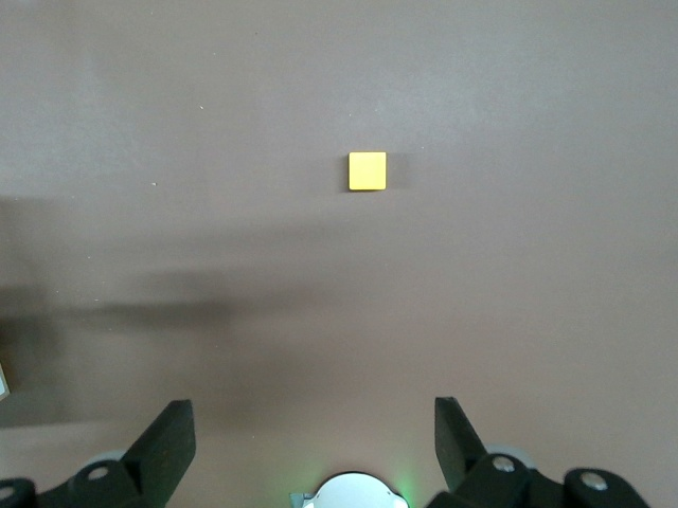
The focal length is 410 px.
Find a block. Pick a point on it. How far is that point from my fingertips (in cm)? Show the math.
Where the fingertips would meet: pixel (314, 404), depth ≈ 16.4 cm
Block: pixel (366, 164), depth ≈ 55.6 cm
Ahead = object depth - fingertip depth = 55.6 - 16.4 = 39.2 cm
Right of the fingertips ≈ 4.4 cm
Down from the fingertips ≈ -18.3 cm
Straight-line distance = √(ahead² + right² + down²) = √(39.2² + 4.4² + (-18.3)²) = 43.5 cm
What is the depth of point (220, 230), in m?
0.63
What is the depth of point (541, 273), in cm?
62.9
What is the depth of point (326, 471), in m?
0.73
